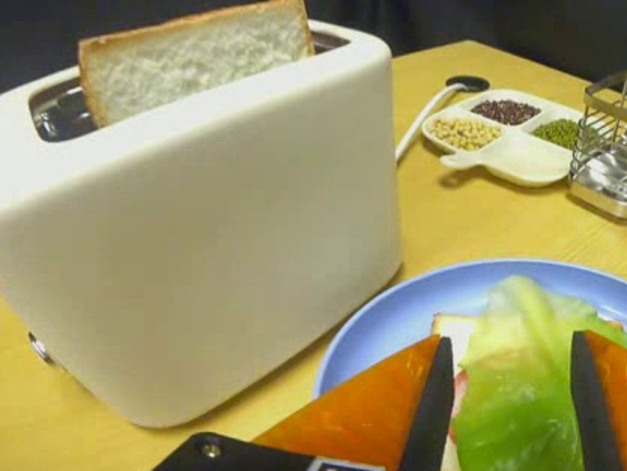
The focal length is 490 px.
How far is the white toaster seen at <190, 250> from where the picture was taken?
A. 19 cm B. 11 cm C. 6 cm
A
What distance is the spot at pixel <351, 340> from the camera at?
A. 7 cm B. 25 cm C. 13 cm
B
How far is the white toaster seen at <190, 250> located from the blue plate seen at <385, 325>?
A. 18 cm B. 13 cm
B
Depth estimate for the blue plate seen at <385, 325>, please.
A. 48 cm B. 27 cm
B
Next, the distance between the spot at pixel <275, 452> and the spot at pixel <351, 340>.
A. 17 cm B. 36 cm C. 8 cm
A
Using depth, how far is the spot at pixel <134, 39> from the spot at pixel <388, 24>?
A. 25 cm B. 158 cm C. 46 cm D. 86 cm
D
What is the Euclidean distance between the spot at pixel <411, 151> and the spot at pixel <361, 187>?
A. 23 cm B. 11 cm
A
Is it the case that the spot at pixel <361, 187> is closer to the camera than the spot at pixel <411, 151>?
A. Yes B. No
A
